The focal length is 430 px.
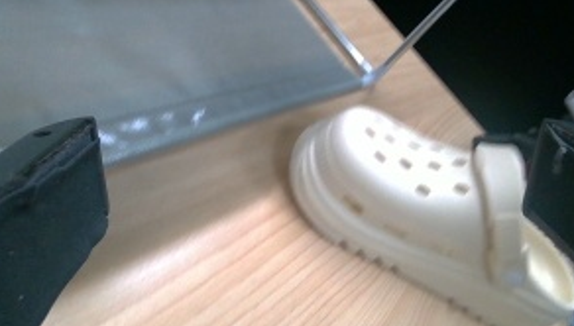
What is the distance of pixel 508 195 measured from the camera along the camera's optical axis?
259 mm

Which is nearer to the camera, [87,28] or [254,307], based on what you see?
[254,307]

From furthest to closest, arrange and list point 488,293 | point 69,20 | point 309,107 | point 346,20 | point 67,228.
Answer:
point 346,20 > point 309,107 > point 488,293 > point 69,20 > point 67,228

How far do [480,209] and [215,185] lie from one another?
0.548 ft

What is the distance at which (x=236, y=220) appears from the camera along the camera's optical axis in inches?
10.63

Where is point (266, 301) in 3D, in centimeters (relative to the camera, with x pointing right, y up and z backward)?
(-1.2, -8.0, -25.2)

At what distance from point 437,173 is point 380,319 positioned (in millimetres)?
104

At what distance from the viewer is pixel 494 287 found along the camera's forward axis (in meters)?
0.300

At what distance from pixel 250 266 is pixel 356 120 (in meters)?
0.117

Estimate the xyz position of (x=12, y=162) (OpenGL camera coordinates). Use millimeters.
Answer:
(-43, 0, -68)

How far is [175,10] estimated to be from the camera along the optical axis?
1.122 ft

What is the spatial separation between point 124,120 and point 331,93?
0.199m

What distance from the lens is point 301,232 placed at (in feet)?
0.961

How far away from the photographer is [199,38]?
339mm

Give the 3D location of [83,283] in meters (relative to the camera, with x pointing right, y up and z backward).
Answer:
(-0.096, -0.057, -0.204)

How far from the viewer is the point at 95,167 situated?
0.083 m

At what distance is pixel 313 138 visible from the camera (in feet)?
0.960

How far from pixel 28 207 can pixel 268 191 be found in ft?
0.767

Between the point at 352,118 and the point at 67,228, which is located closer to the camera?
the point at 67,228

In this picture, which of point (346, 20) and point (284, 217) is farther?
point (346, 20)

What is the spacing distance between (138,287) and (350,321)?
135mm

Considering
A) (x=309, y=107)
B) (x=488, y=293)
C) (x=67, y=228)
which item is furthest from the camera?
(x=309, y=107)

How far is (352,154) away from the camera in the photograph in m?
0.272
